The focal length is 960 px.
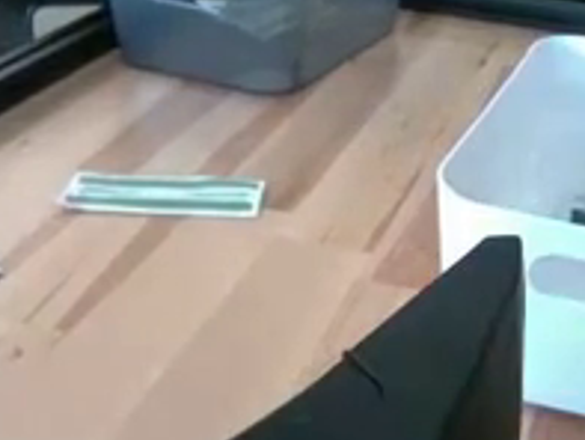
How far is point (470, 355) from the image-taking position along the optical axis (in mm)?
75

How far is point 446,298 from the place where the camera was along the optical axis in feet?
0.287

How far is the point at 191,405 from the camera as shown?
1.199ft

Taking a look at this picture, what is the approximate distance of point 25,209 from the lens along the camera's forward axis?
491 mm

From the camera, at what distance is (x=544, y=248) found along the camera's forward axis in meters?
0.309

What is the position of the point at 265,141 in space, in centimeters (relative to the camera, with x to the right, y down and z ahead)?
(-1.3, -4.4, 55.3)

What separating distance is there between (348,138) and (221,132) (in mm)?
70

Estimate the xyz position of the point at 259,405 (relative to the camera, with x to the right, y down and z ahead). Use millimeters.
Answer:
(-9, 65, 363)

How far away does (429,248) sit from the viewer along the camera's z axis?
0.451m

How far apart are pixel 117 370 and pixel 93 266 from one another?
73 mm

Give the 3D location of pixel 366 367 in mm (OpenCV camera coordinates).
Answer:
(6, 11, 75)

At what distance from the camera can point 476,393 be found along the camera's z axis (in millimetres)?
71

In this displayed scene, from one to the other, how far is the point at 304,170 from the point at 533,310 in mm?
217

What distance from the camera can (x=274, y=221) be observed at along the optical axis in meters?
0.474

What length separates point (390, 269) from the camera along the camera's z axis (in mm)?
437
